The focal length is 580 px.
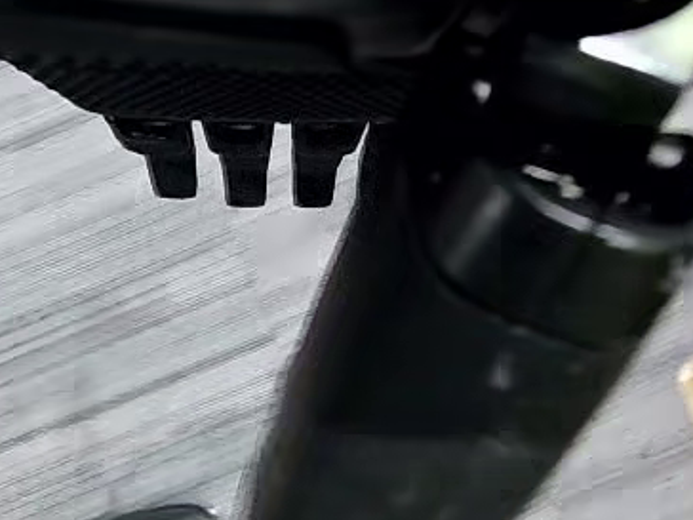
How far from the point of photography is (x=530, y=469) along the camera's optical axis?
67 millimetres

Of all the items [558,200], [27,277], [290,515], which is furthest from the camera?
[27,277]

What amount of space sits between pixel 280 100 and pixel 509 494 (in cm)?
5.6

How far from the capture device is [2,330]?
568 millimetres

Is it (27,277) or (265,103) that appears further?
(27,277)

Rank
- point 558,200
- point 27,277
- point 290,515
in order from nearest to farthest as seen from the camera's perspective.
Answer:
point 558,200, point 290,515, point 27,277

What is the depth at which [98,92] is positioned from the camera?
76 mm

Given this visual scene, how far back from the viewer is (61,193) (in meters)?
0.590

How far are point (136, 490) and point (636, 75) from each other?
60.7 cm

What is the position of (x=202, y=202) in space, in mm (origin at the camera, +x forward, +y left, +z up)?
(599, 151, 60)

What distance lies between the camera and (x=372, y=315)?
0.069 metres

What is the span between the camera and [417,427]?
0.068 m

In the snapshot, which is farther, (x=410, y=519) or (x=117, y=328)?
(x=117, y=328)

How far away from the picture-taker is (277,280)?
595 mm

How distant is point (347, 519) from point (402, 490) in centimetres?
1.2

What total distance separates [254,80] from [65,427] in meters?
0.594

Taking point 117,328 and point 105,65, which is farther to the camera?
point 117,328

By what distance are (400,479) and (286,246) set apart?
53.5 cm

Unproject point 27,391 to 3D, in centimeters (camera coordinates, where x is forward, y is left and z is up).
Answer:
(56.1, 33.0, -13.6)

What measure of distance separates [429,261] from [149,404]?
22.40 inches

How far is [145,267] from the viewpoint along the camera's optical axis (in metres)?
0.588

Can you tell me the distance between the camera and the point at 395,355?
2.68 inches

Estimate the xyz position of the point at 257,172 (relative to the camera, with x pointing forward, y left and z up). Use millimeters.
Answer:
(151, 23, 23)
